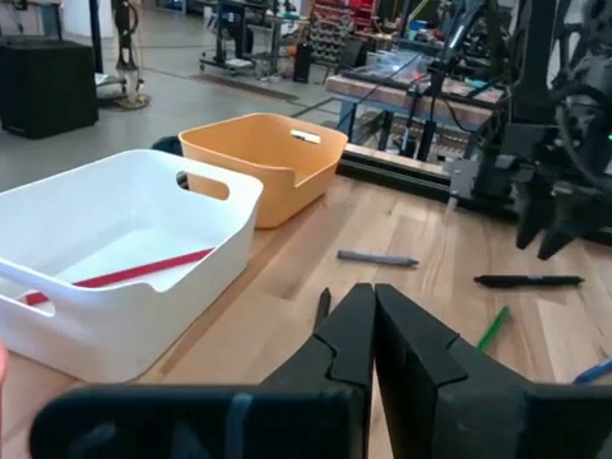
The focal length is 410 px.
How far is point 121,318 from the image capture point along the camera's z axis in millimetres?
237

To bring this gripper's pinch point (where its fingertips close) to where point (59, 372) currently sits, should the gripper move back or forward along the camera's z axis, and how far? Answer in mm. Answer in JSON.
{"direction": "forward", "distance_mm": 162}

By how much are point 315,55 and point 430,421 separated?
216.62 inches

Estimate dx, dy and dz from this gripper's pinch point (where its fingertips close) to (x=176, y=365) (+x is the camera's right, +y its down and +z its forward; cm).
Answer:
(-10.7, 7.2, 18.0)

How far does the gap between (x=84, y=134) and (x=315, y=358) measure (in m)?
3.543

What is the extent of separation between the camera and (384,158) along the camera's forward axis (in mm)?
739

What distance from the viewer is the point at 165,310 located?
0.270 meters

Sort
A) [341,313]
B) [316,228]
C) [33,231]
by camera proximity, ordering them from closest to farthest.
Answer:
[341,313]
[33,231]
[316,228]

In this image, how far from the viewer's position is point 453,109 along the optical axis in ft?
4.994

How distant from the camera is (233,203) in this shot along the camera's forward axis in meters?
0.392

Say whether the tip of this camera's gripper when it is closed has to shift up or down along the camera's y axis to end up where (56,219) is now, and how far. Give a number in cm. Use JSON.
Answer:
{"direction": "up", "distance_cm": 2.7}

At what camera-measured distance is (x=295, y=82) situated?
17.700 ft

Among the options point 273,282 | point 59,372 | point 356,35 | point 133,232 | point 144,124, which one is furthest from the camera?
point 356,35

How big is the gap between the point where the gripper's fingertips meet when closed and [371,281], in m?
0.301

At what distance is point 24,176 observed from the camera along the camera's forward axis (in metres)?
2.444

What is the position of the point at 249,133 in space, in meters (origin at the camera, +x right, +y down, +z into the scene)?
(-0.078, -0.135, 0.592)

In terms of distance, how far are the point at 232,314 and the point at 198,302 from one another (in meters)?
0.035

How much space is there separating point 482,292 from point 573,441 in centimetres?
40.8

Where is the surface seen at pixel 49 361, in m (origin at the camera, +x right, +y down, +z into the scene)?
(-0.158, 0.082, 0.268)

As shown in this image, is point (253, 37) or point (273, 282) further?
point (253, 37)

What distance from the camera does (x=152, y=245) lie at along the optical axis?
16.01 inches

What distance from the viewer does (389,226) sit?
0.516 m

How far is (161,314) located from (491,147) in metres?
0.498

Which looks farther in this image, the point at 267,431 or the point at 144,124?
the point at 144,124

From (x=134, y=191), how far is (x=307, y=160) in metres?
0.260

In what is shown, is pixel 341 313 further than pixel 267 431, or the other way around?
pixel 341 313

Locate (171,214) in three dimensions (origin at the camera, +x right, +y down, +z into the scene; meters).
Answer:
(-0.132, -0.014, 0.422)
